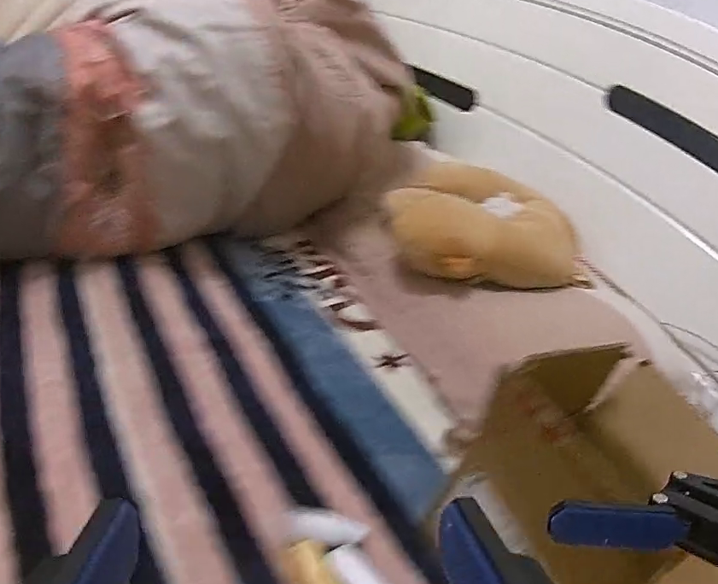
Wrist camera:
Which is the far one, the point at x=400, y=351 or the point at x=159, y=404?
point at x=400, y=351
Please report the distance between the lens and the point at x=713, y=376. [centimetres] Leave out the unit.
66.7
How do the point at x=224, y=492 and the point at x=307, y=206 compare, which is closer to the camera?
point at x=224, y=492
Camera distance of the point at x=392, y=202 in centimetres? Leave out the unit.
68.9
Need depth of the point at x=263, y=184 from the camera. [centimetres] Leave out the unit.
63.0
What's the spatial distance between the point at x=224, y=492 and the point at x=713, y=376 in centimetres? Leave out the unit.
72.2
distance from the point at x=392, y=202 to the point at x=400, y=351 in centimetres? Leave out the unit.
20.9
